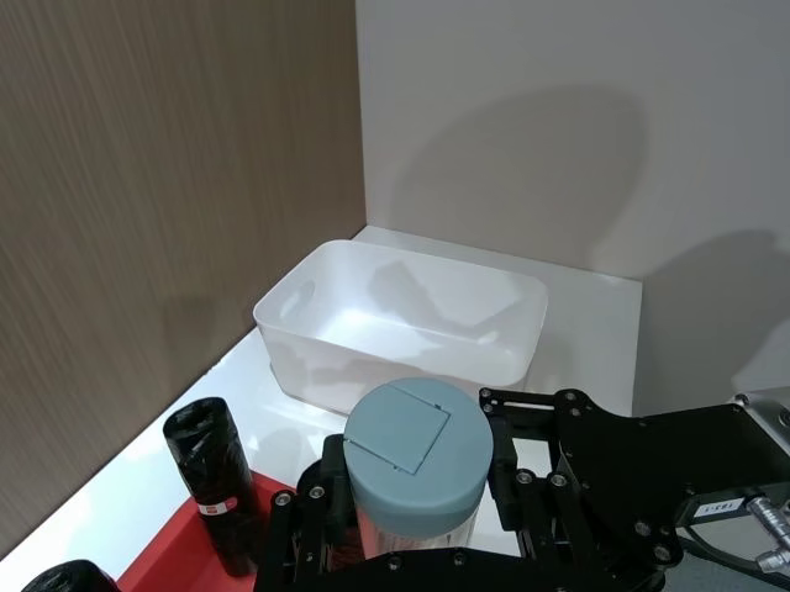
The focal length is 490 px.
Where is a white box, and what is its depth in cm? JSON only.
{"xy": [363, 315], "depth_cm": 70.6}
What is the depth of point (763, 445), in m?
0.22
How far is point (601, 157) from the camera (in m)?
0.70
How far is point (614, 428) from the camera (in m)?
0.23
